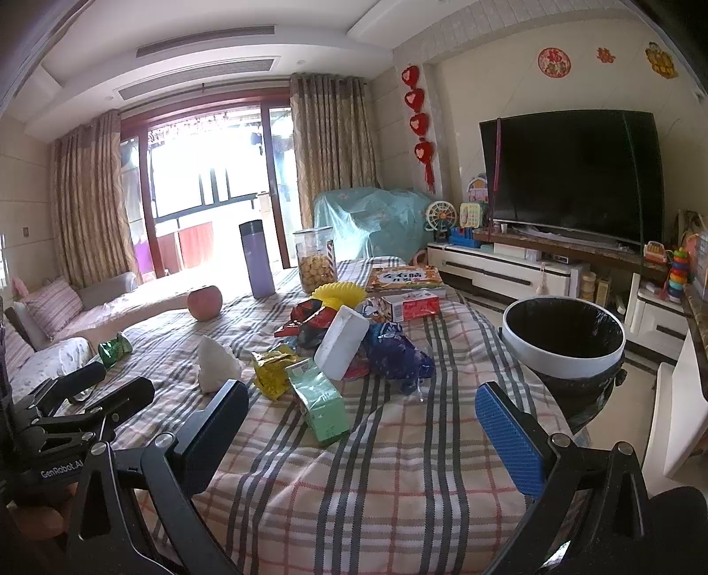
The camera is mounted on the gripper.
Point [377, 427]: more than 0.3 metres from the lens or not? no
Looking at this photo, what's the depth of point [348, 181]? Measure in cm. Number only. 271.3
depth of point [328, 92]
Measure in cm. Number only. 223.4
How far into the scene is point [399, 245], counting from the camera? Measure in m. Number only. 2.005
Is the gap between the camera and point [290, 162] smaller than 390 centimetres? yes
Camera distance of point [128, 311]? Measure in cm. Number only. 116.9
